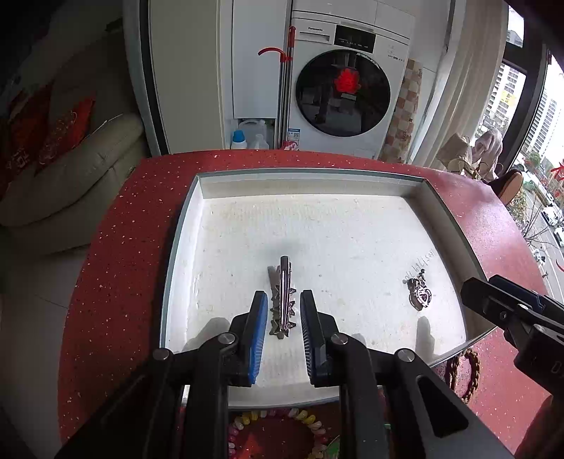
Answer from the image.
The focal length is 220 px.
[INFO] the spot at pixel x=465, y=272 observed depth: 18 cm
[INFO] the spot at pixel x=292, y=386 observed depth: 13 cm
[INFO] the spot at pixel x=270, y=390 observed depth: 13 cm
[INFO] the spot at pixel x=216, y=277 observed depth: 18 cm
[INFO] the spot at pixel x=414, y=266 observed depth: 19 cm
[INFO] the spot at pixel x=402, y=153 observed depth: 116 cm
